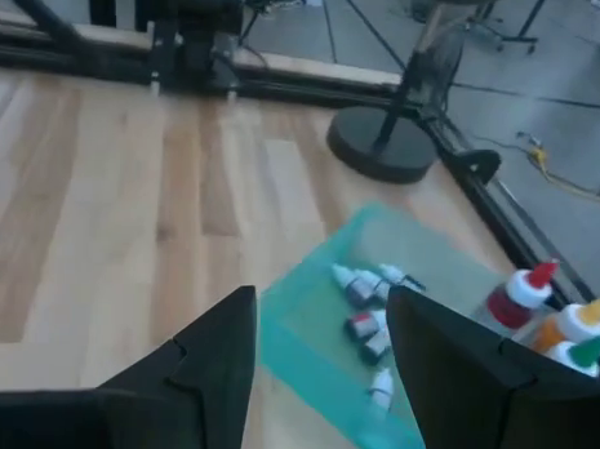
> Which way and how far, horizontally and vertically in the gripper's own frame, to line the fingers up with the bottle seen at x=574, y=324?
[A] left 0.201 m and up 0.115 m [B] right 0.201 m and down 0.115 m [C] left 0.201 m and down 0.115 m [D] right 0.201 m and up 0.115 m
B
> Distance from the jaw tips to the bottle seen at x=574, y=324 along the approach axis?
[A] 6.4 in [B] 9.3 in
A
